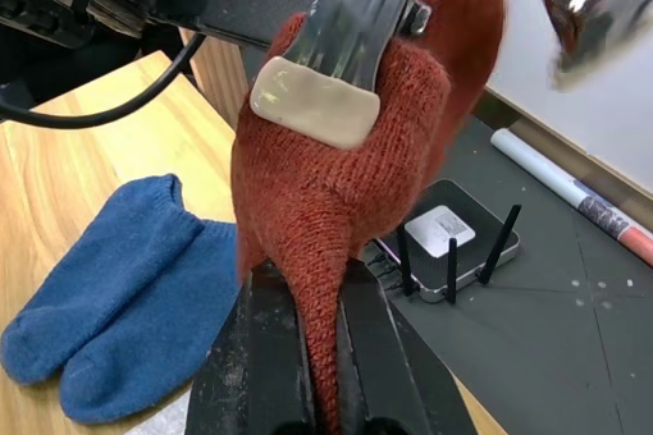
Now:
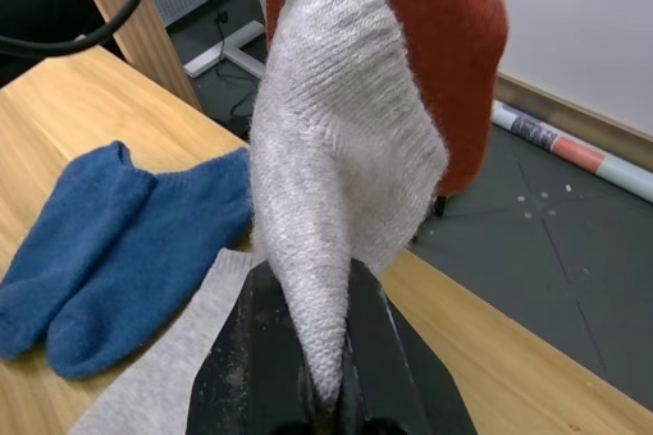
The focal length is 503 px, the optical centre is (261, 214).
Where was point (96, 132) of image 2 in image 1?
[154, 157]
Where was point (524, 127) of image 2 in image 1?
[593, 208]
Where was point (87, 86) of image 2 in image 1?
[154, 105]
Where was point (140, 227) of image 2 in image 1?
[176, 275]
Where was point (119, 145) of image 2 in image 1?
[173, 178]
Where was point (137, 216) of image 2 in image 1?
[176, 263]
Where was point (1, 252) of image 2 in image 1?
[39, 264]
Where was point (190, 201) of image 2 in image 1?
[231, 258]
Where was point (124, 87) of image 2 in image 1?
[190, 115]
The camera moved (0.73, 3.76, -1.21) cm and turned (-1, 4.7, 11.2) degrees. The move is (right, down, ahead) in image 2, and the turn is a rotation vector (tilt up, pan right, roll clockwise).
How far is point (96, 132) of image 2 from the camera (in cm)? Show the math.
Match in image 1: (154, 157)
Lens distortion: small
Corrected for the turn = (154, 157) rotated by (1, -4.7, -11.2) degrees = (100, 173)
Parallax in y = 173 − 132 = 41 px
Pixels from centre = 173 − 214 = -41 px
Depth = (focal length × move down − pixels from centre × move ahead) ÷ parallax = (503 × 3.76 − (-41) × (-1.21)) ÷ 41 = (1891.28 − 49.61) ÷ 41 = 1841.67 ÷ 41 = 44.9 cm
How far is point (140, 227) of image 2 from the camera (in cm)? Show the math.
Match in image 1: (176, 275)
Lens distortion: small
Corrected for the turn = (176, 275) rotated by (1, -4.7, -11.2) degrees = (146, 287)
Parallax in y = 287 − 227 = 60 px
Pixels from centre = 287 − 214 = 73 px
Depth = (focal length × move down − pixels from centre × move ahead) ÷ parallax = (503 × 3.76 − 73 × (-1.21)) ÷ 60 = (1891.28 − (-88.33)) ÷ 60 = 1979.61 ÷ 60 = 33.0 cm
